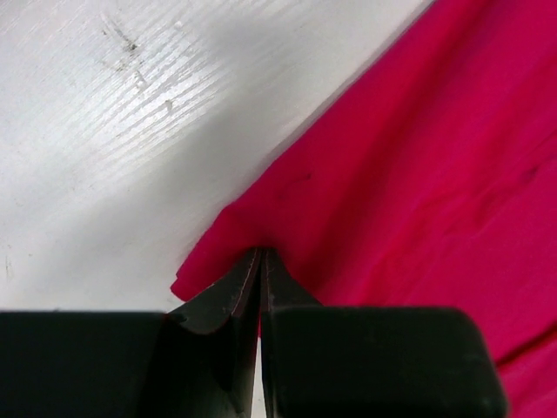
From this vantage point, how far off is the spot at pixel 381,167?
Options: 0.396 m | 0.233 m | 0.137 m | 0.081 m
0.137 m

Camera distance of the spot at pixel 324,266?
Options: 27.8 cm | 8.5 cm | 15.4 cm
15.4 cm

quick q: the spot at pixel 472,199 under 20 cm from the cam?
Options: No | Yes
Yes

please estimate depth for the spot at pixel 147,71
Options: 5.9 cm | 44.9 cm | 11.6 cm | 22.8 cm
11.6 cm

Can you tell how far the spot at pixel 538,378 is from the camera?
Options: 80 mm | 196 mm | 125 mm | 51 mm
196 mm

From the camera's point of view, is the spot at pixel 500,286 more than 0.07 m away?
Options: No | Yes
Yes

